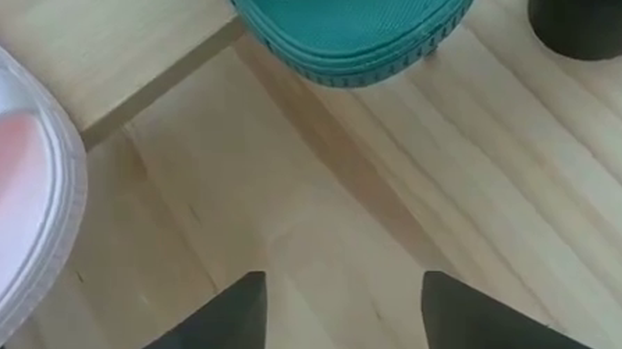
If x were measured leftward from the right edge, which of the black pot near (x=600, y=9) and the image centre would have the higher x, the object or the centre?
the centre

To lose sight of the black pot near (x=600, y=9) as quickly as possible by panning, which way should the camera go, left or right?
left

